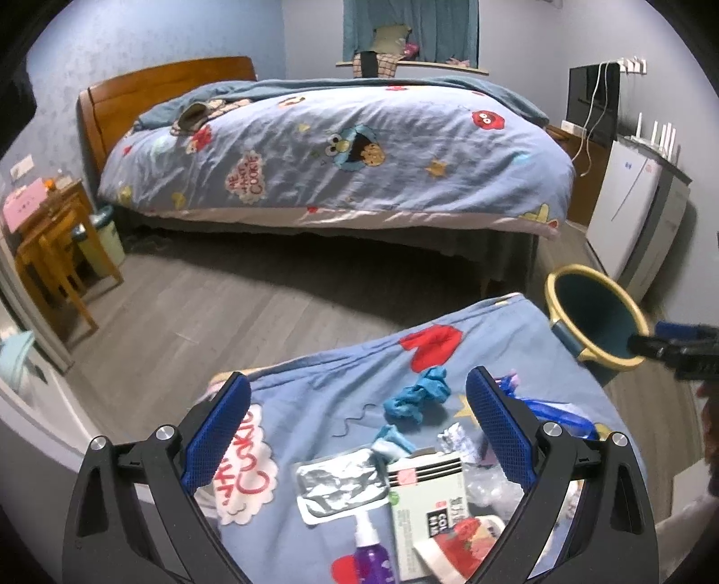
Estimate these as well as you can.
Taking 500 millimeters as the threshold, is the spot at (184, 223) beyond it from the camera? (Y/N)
Y
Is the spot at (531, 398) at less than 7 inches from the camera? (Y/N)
N
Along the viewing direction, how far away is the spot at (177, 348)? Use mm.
~641 millimeters
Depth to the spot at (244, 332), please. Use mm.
~689 millimeters
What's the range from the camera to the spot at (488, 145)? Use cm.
~46.0 centimeters
